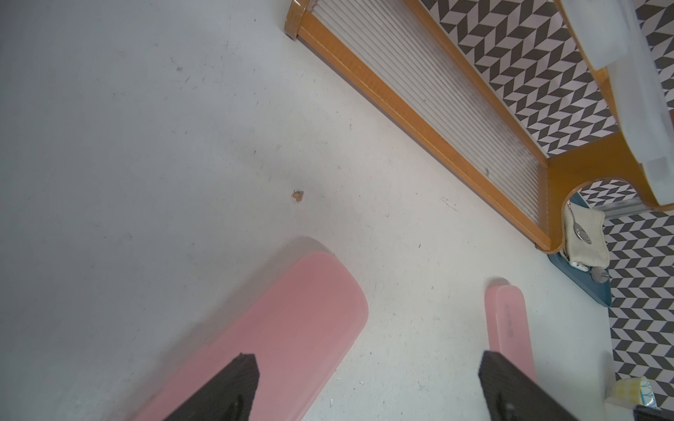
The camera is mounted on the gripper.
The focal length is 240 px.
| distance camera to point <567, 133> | 50.9 centimetres |
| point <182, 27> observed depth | 18.8 centimetres |
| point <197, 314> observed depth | 15.3 centimetres |
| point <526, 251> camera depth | 41.1 centimetres |
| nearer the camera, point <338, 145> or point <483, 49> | Point <338, 145> |
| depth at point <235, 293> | 16.8 centimetres |
